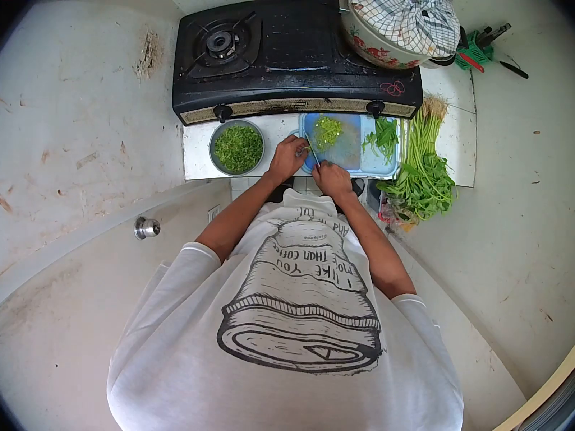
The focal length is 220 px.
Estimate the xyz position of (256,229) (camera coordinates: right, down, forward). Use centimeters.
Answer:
(-5.8, 2.6, 41.3)

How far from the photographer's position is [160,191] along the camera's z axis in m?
0.548

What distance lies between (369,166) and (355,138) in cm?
9.7

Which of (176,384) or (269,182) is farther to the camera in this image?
(269,182)

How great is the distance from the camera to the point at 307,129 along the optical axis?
610mm

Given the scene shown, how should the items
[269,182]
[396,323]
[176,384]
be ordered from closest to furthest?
[176,384]
[396,323]
[269,182]

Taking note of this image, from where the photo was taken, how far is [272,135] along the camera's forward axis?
25.09 inches

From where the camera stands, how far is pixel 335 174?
55.6 cm

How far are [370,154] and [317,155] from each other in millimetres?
173

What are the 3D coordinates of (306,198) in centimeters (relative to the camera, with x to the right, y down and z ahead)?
(4.2, -3.8, 50.1)

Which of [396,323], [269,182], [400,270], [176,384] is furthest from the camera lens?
[269,182]

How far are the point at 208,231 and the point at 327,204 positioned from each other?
264mm

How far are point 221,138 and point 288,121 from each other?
0.674ft

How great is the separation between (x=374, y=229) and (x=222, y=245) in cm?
30.9

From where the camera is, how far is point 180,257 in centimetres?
31.4

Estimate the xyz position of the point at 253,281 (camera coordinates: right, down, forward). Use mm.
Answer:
(-42, 79, 259)

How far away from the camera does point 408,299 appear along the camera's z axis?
0.319 meters

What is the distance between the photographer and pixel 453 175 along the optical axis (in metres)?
0.639

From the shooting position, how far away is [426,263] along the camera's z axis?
0.957 metres

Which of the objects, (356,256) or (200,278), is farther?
(356,256)

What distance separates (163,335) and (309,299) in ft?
0.584

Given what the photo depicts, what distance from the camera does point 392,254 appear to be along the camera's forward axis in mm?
403
